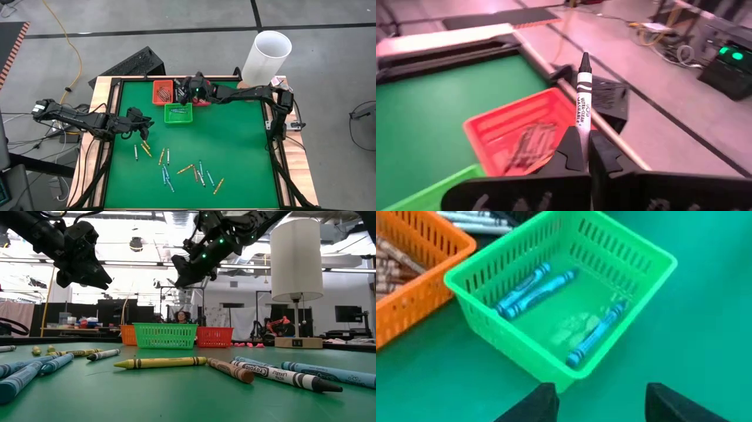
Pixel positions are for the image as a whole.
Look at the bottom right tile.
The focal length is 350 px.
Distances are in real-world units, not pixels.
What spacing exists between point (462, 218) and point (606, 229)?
13.5 centimetres

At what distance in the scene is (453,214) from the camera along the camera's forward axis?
337 millimetres

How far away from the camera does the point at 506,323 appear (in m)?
0.218

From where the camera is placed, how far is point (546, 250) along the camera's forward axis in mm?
321

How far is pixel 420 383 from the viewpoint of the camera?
0.245m

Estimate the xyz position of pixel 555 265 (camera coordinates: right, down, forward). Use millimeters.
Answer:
(-8, -48, 336)

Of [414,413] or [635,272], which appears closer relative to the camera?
[414,413]

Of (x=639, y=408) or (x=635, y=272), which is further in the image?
(x=635, y=272)

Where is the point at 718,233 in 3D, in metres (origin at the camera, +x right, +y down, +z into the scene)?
(0.193, -0.103, 0.443)

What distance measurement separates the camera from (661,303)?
0.344 metres

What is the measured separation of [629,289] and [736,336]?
0.116 meters

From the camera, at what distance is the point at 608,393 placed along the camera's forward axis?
0.887 ft

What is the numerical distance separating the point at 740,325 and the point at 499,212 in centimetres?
26.7

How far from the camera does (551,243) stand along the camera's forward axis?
1.063 ft

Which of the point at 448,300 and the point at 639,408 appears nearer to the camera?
the point at 639,408

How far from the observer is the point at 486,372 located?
0.856 ft

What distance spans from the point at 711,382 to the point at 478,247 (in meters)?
0.242

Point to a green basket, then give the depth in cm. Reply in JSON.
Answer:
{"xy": [566, 293], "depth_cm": 32.0}
